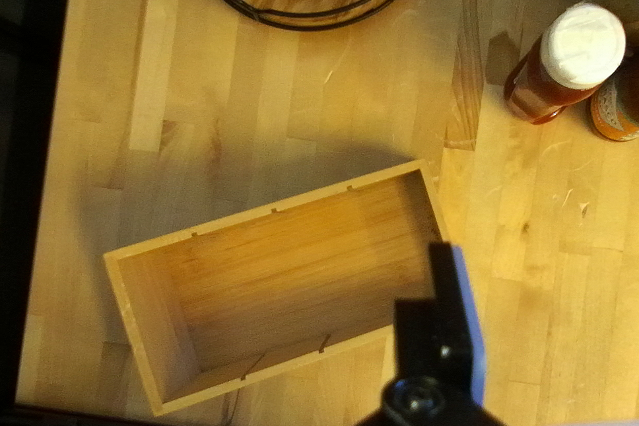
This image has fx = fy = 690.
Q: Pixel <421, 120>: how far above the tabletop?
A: 0 millimeters
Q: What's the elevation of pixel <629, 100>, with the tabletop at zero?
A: 105 millimeters
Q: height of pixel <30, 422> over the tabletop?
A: 29 millimeters
